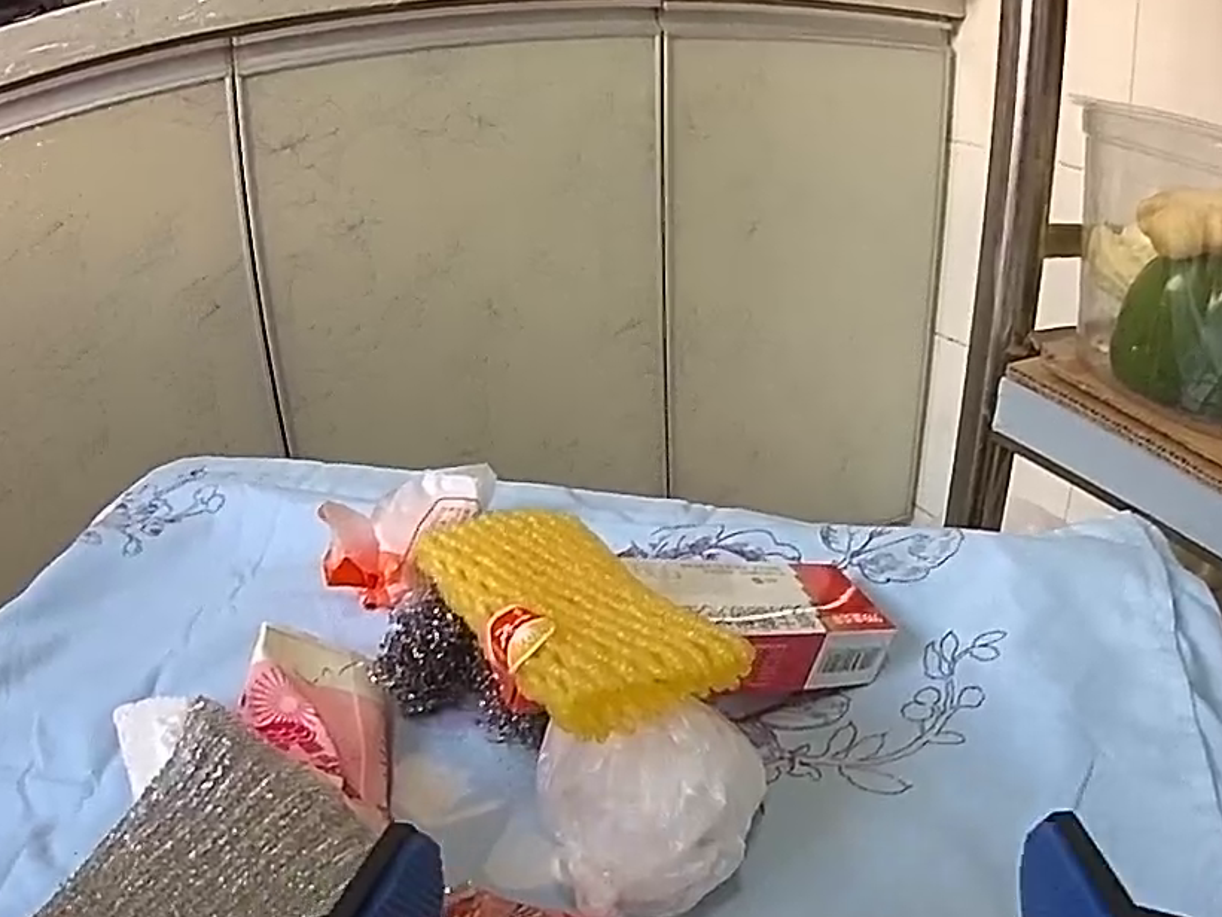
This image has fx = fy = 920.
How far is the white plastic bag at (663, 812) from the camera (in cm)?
22.9
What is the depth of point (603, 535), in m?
0.363
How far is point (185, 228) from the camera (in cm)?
62.1
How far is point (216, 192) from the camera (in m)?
0.621
